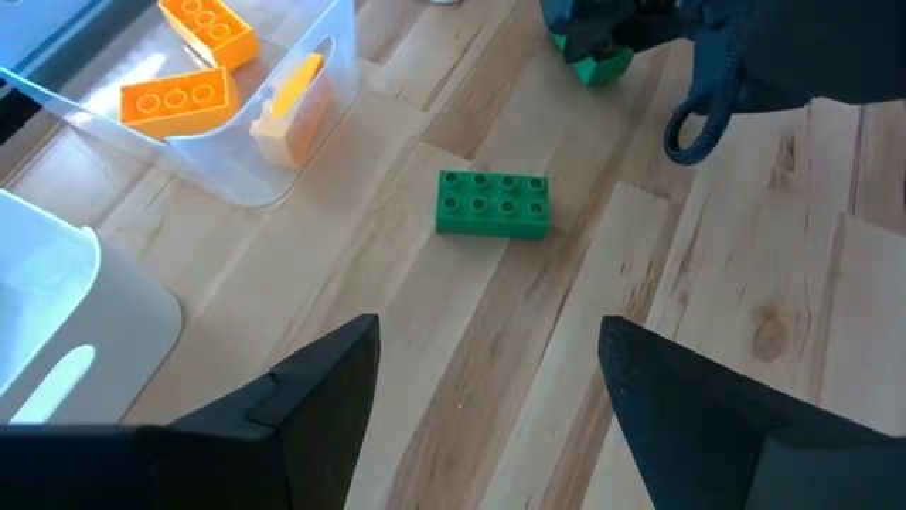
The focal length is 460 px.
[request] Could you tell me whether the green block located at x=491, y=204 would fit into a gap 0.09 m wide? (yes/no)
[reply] yes
